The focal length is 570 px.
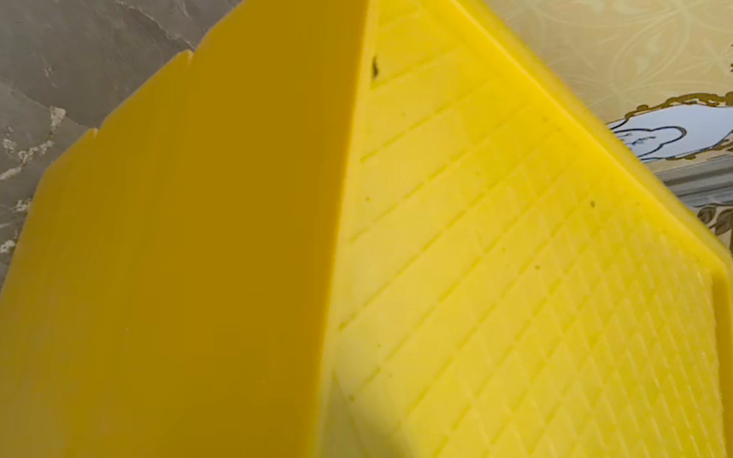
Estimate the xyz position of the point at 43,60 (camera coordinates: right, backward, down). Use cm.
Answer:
(-16.4, -26.6, -8.1)

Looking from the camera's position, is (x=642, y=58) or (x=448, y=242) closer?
(x=448, y=242)

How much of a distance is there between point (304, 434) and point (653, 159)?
0.822m

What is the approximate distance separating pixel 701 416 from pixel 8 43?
0.313m

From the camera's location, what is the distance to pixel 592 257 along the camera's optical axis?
166mm

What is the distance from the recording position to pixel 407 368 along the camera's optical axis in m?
0.099

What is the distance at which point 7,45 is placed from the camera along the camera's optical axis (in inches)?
9.98

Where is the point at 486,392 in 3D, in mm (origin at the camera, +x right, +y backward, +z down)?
(22, -116, 29)

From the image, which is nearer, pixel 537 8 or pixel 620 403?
pixel 620 403

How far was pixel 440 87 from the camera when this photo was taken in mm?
128

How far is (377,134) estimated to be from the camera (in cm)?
10.8

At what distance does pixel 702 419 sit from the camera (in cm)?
19.1

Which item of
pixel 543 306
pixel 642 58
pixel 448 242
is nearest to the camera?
pixel 448 242

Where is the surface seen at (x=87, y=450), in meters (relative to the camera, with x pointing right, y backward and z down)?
(-0.058, -0.111, 0.043)

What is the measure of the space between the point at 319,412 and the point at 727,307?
0.641 ft

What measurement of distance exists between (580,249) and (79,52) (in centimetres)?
25.6

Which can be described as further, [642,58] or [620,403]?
[642,58]

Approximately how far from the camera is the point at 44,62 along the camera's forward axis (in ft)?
0.875

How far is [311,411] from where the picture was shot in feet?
0.241

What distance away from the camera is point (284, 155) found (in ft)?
0.321

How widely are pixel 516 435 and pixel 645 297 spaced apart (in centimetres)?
8.3

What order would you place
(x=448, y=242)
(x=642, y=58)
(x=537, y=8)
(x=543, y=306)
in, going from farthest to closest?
(x=642, y=58)
(x=537, y=8)
(x=543, y=306)
(x=448, y=242)

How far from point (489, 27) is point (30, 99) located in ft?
0.748
